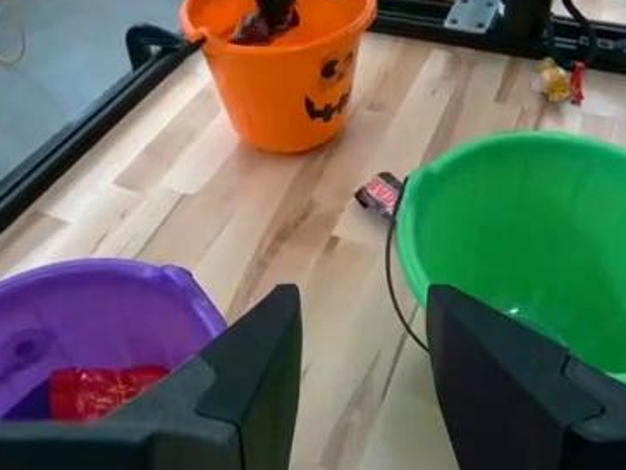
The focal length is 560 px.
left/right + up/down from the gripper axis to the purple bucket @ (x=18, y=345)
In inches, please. 6.6 in left, then 4.4 in down.
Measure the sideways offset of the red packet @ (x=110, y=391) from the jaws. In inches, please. 5.1 in left.
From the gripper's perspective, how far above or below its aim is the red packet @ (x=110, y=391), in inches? 6.1 in down.
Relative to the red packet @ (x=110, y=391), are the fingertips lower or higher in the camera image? Higher.
